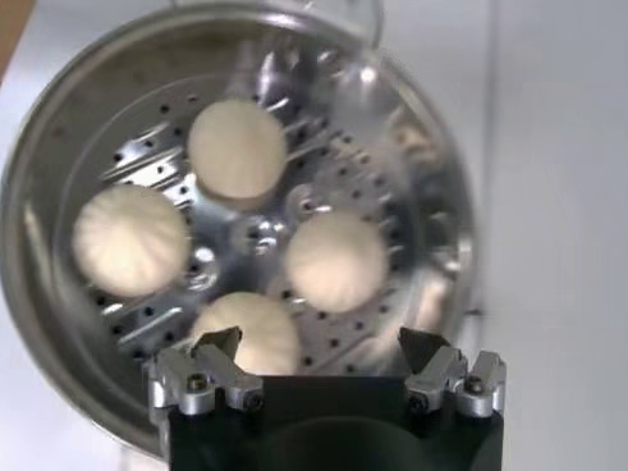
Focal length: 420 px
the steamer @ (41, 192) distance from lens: 26 centimetres.
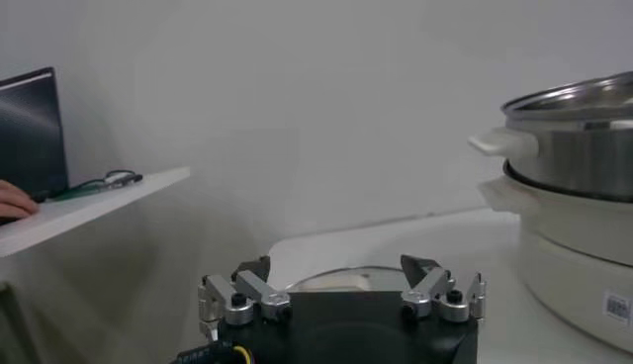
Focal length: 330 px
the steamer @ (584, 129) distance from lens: 25 centimetres.
